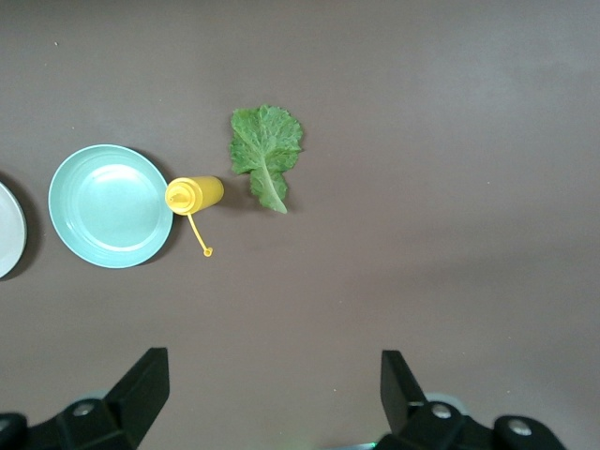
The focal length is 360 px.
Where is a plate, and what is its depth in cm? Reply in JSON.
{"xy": [111, 216], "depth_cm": 59.3}
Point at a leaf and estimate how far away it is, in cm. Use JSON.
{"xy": [265, 149], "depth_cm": 56.3}
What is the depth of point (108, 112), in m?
0.571
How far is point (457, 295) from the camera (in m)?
0.625
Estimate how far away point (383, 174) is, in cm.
59.0
